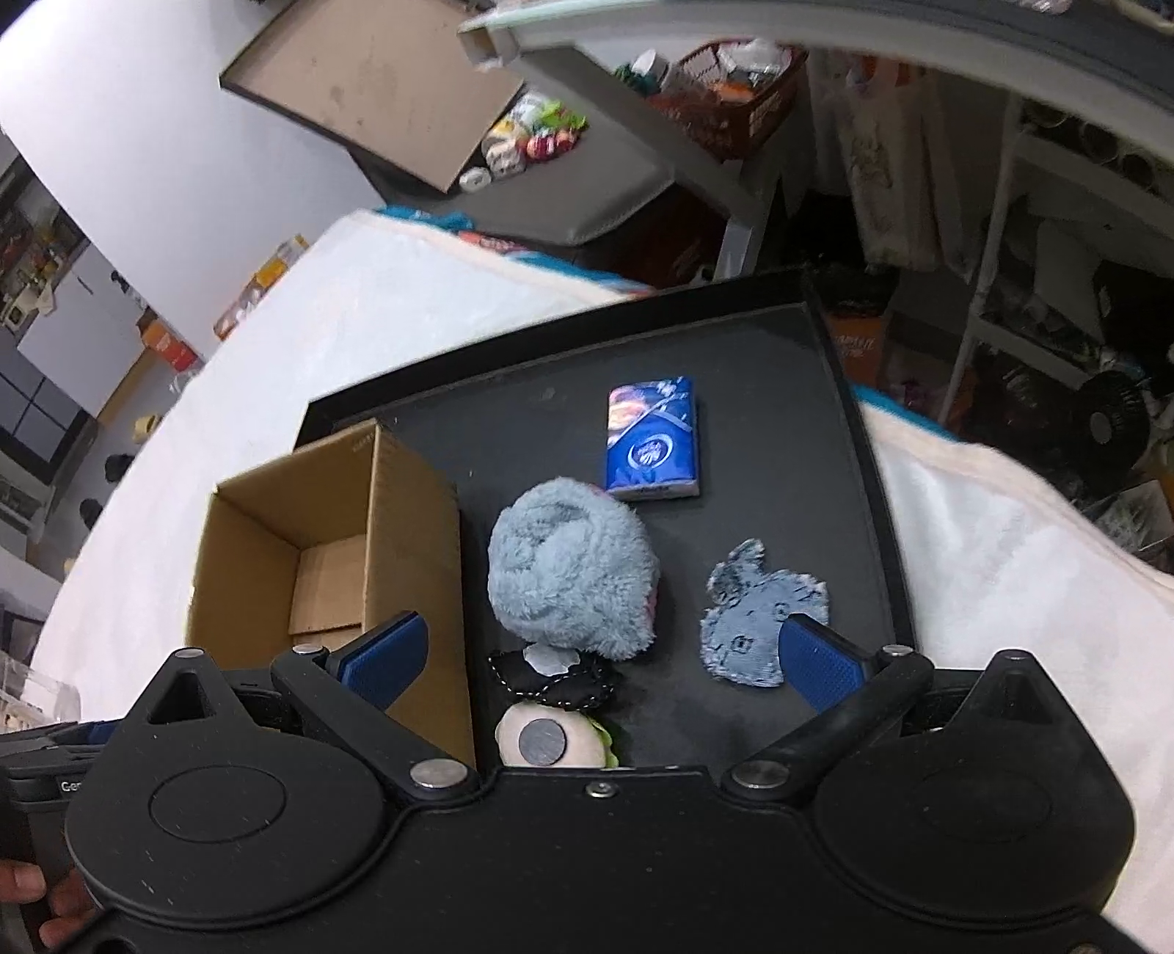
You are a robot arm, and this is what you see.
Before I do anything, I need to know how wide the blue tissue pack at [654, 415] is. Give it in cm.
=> roughly 5.0 cm
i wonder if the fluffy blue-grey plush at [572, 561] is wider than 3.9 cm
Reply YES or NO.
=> YES
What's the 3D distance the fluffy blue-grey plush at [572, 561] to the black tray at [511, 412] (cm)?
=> roughly 16.6 cm
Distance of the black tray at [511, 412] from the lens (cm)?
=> roughly 37.2 cm
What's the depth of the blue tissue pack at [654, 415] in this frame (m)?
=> roughly 0.307 m
